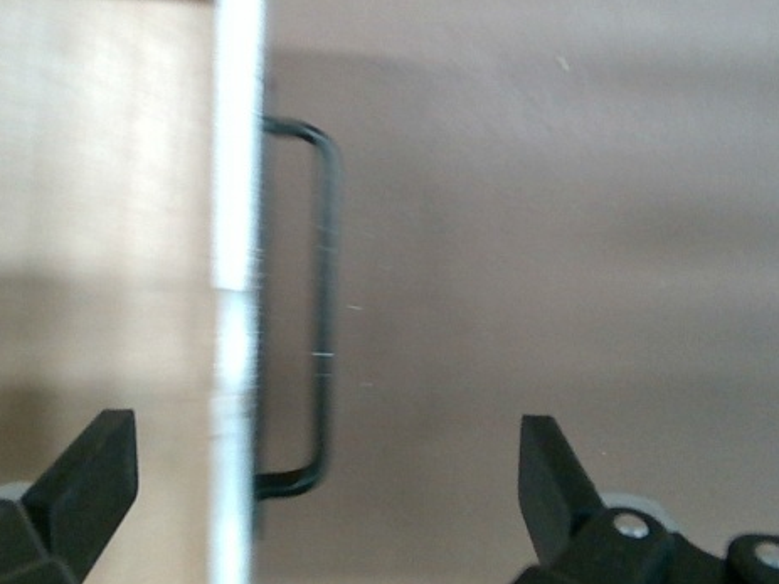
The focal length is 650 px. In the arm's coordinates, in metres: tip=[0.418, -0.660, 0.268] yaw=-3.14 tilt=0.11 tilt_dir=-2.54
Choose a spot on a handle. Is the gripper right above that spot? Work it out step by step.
Handle: pixel (317, 317)
Spot straight below the gripper: (318, 290)
Error right in the picture ≈ -0.001 m
Error up in the picture ≈ -0.018 m
Picture right, in the arm's axes = (cos(yaw), sin(yaw)) = (cos(-3.14), sin(-3.14)) = (-1.000, -0.002)
Picture up, in the arm's axes = (-sin(yaw), cos(yaw)) = (0.002, -1.000)
Move = error right × picture right + error up × picture up = -0.001 × (-1.000, -0.002) + (-0.018) × (0.002, -1.000) = (0.001, 0.018) m
Goal = tip + move = (0.418, -0.660) + (0.001, 0.018) = (0.419, -0.642) m
Length of the move = √(0.001² + 0.018²) = 0.018 m
Lined up (within 0.02 m)? 0.018 < 0.02, so yes
